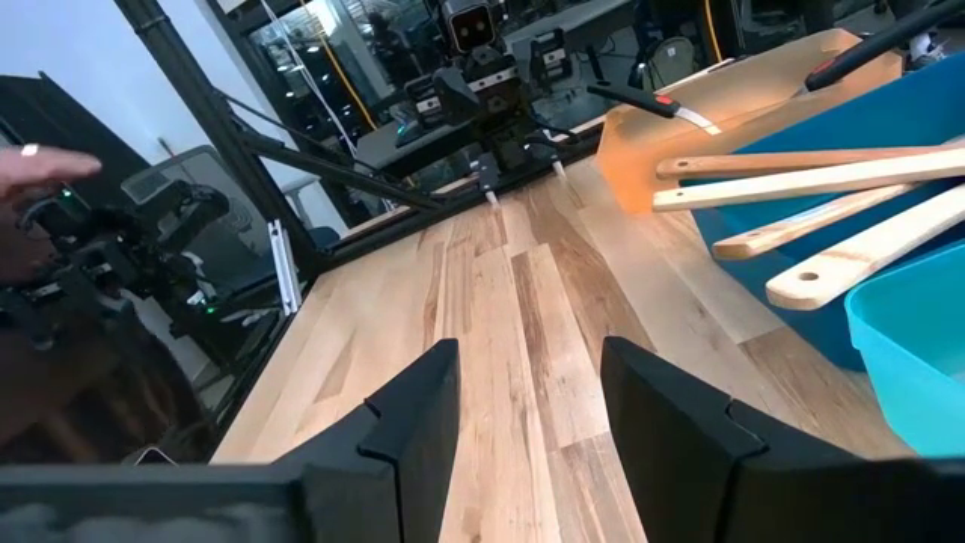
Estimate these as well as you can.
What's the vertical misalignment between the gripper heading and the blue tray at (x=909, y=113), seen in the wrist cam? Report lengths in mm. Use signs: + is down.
-38

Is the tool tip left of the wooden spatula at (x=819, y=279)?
Yep

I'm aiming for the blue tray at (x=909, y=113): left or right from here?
right

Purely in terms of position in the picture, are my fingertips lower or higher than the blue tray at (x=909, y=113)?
Lower

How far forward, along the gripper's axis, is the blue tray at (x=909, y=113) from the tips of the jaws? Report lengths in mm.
293

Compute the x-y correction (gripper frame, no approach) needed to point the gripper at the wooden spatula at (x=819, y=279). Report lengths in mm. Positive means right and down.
(128, 21)

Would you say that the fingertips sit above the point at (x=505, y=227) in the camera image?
Nope

